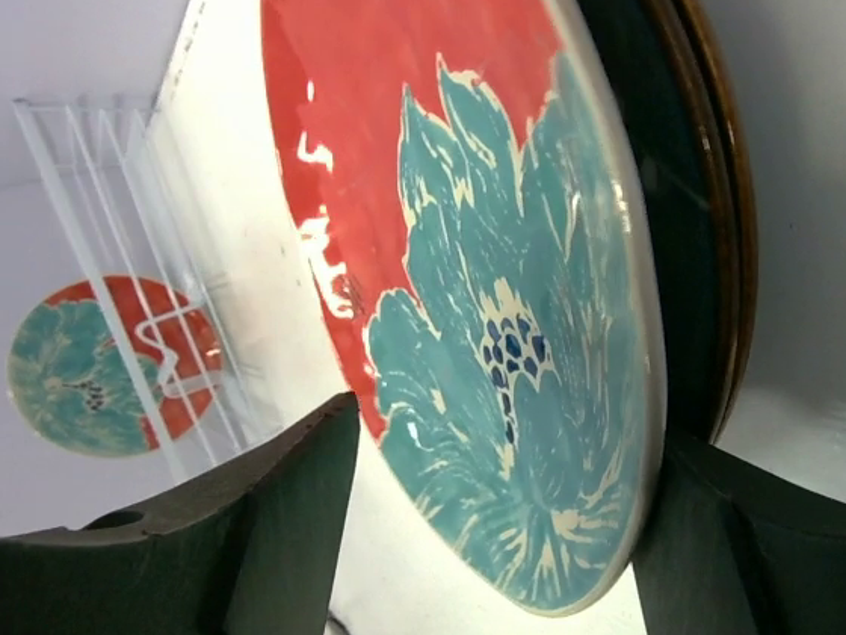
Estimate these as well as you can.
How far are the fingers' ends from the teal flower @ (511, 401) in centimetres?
2
